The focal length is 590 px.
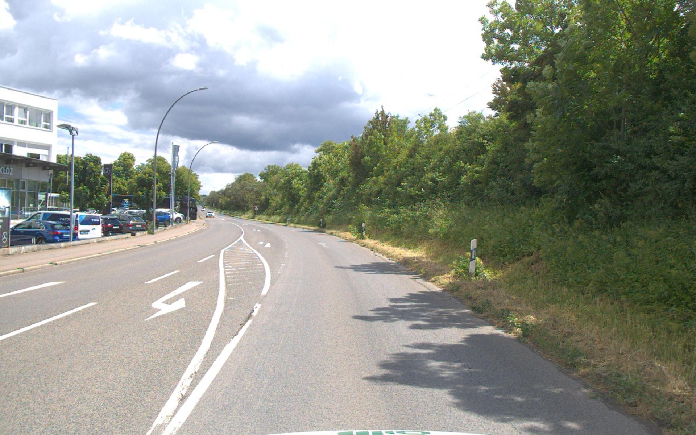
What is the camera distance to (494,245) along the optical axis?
1512 cm

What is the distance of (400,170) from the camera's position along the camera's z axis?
129 feet

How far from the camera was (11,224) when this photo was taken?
19308 mm

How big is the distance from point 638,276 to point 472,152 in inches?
670

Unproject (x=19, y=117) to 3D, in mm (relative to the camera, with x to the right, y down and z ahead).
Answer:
(-28634, -7861, 50064)

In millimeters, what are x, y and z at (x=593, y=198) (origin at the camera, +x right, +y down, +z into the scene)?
(4711, -289, 11498)

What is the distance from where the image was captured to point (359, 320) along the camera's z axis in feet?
28.4

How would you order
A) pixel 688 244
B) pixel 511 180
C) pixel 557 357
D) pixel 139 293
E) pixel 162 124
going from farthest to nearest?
pixel 162 124, pixel 511 180, pixel 139 293, pixel 688 244, pixel 557 357

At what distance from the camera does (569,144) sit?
11.0 meters

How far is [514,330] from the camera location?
815cm

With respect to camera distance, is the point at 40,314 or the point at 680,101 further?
the point at 680,101

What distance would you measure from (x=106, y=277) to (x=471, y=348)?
412 inches

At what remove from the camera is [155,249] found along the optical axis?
25.9 meters

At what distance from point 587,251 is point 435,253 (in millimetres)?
10414

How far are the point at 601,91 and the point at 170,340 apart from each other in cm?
855

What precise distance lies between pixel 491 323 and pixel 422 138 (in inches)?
1204

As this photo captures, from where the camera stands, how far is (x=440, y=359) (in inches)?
249

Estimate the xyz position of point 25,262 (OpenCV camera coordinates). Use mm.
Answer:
(-9756, 1392, 17427)

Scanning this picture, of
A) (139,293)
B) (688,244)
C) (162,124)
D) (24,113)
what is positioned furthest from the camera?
(24,113)

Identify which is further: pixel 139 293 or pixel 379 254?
pixel 379 254

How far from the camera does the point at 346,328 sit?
8.02 m

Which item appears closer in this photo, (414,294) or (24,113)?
(414,294)

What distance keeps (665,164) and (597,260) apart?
1889 millimetres
